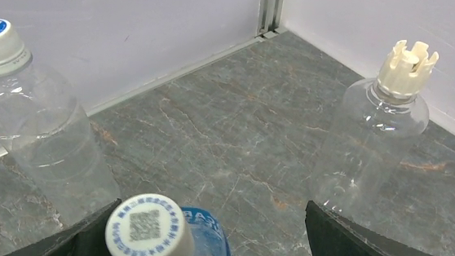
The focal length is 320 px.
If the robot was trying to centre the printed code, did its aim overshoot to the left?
No
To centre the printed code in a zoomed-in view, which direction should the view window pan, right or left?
Left
